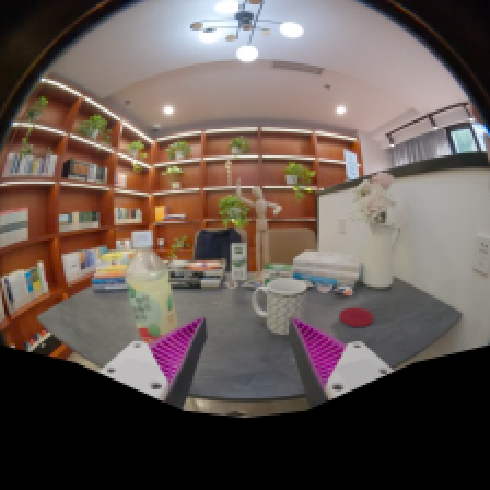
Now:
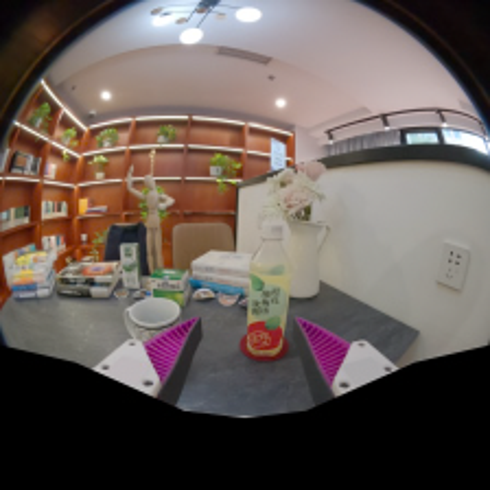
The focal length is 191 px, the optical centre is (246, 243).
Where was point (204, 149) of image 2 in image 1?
[278, 159]
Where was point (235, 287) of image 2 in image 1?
[329, 278]
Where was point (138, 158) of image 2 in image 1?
[214, 169]
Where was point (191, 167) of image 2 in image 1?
[267, 176]
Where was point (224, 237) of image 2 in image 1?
[307, 240]
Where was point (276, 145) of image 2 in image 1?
[349, 154]
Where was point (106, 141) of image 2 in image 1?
[177, 153]
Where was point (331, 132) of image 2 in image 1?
[391, 135]
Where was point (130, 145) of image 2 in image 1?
[204, 156]
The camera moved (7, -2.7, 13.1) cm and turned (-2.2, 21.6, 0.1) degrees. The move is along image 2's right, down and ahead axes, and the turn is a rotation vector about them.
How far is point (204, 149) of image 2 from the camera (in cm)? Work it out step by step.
Match in image 1: (278, 159)
Lens distortion: too large to triangulate
Estimated depth ≈ 231.6 cm
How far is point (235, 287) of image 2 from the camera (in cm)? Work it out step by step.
Match in image 1: (329, 278)
Lens distortion: too large to triangulate
Estimated depth ≈ 50.3 cm
